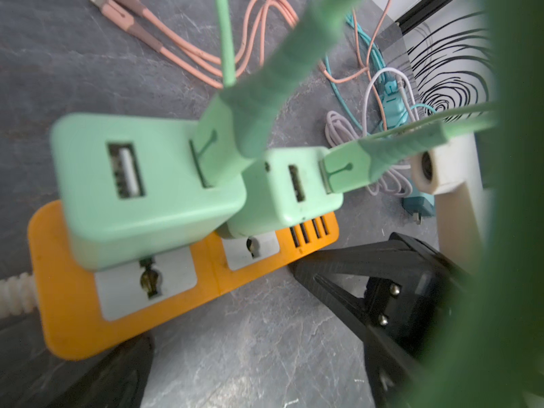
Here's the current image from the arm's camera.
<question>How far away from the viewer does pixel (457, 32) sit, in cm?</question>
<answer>53.3 cm</answer>
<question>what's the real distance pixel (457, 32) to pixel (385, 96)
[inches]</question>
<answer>14.3 in</answer>
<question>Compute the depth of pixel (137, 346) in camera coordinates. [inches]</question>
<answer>3.1 in</answer>
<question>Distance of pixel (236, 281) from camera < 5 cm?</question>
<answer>no</answer>
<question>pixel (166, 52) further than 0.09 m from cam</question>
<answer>yes</answer>
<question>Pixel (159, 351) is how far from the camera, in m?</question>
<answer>0.107 m</answer>
